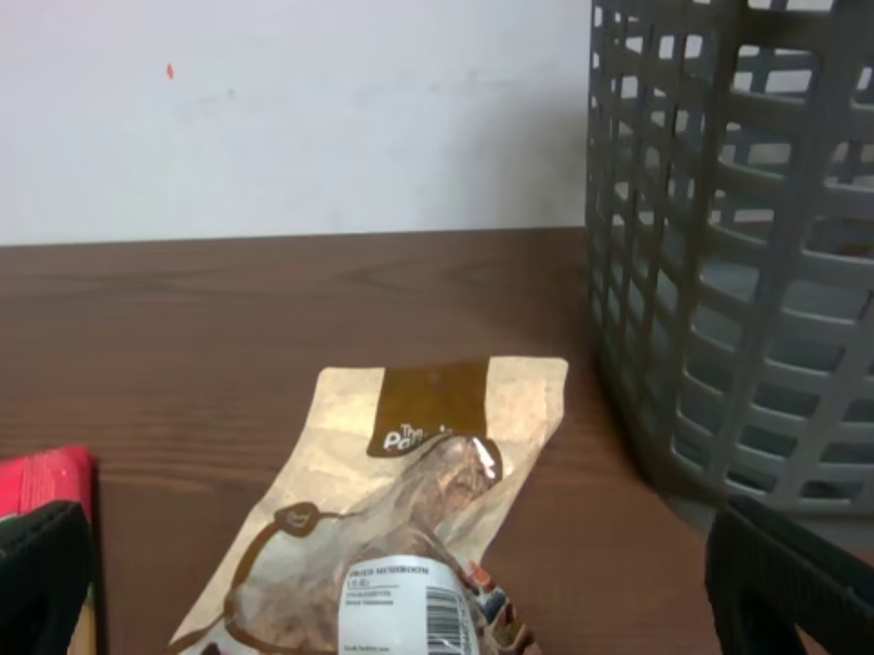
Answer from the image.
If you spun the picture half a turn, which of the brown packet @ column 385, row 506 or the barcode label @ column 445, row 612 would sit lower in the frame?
the brown packet
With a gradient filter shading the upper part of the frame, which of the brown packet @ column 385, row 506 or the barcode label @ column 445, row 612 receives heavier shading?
the brown packet
